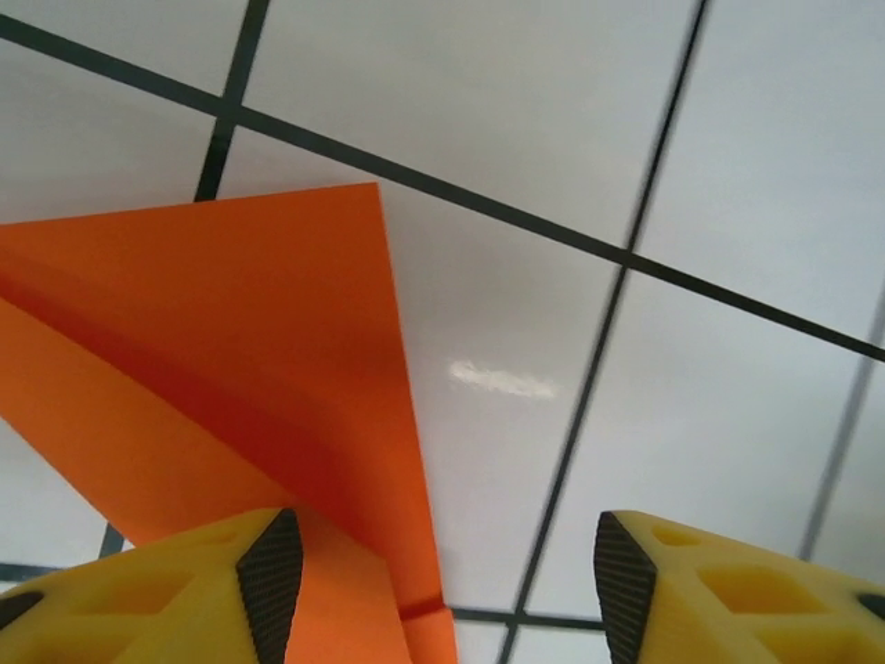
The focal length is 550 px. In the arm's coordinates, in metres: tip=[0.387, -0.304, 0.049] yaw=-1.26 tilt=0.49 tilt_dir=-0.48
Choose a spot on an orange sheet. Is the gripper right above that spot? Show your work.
Orange sheet: pixel (246, 310)
Where the gripper would land: (393, 466)
Offset right in the image ≈ -0.031 m
Offset up in the image ≈ 0.037 m
Image right, in the arm's axes = (cos(yaw), sin(yaw)) = (cos(-1.26), sin(-1.26)) = (0.306, -0.952)
Image up, in the arm's axes = (-sin(yaw), cos(yaw)) = (0.952, 0.306)
Move = offset right × image right + offset up × image up = -0.031 × (0.306, -0.952) + 0.037 × (0.952, 0.306) = (0.026, 0.041) m
Goal = tip + move = (0.387, -0.304) + (0.026, 0.041) = (0.413, -0.263) m
Distance to move = √(0.026² + 0.041²) = 0.049 m
Lined up (within 0.02 m)? 0.049 ≥ 0.02, so no
